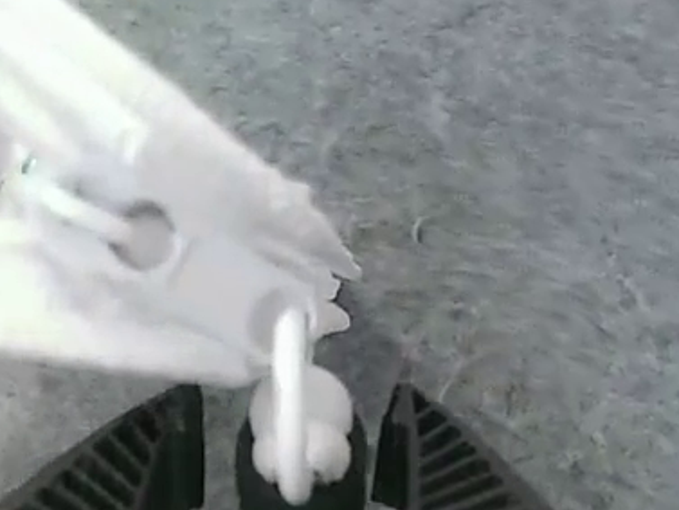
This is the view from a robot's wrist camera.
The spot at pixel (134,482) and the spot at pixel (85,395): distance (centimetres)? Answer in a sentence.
distance from the spot at pixel (134,482) to the spot at pixel (85,395) is roughly 15cm
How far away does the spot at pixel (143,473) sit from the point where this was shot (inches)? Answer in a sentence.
The spot at pixel (143,473) sits 4in from the camera.
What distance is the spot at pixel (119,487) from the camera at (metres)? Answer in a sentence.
In camera coordinates, the spot at pixel (119,487) has a depth of 0.10m.
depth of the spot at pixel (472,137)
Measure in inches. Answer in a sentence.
The camera sees the spot at pixel (472,137) at a depth of 13in.
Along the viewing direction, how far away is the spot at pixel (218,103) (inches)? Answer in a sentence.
In this image, the depth of the spot at pixel (218,103) is roughly 13in.
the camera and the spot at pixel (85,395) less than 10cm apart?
Nope
